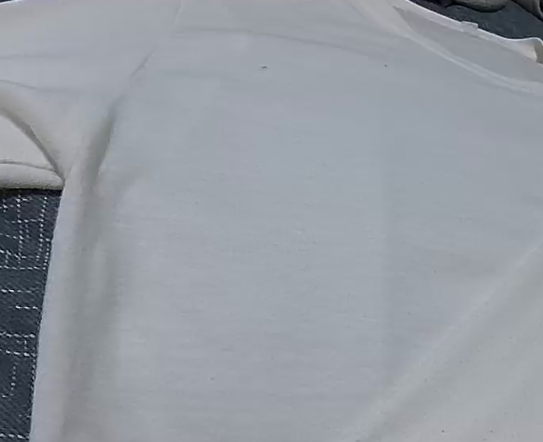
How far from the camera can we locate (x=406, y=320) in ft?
0.459

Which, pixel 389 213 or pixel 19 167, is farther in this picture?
pixel 389 213

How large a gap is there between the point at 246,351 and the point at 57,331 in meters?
0.049

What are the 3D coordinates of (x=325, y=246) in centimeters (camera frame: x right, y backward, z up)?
(1.7, -15.2, -0.8)

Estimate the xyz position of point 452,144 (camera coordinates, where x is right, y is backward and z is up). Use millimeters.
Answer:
(82, -218, 39)

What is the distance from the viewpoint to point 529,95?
306 millimetres

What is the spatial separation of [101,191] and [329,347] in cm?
8.2

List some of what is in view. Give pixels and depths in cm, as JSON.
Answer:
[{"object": "white shirt", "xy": [372, 261], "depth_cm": 15.2}]

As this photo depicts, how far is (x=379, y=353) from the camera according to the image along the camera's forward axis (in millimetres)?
130

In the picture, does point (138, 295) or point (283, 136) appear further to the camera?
point (283, 136)

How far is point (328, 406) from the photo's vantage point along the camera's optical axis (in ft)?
0.381

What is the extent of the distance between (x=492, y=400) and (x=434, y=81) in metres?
0.193

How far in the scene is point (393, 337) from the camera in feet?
0.441

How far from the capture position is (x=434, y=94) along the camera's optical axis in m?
0.251

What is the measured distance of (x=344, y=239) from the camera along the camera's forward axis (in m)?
0.156

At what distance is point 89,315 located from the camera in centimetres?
11.9

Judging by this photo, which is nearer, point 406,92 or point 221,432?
point 221,432

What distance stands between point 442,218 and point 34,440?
0.500ft
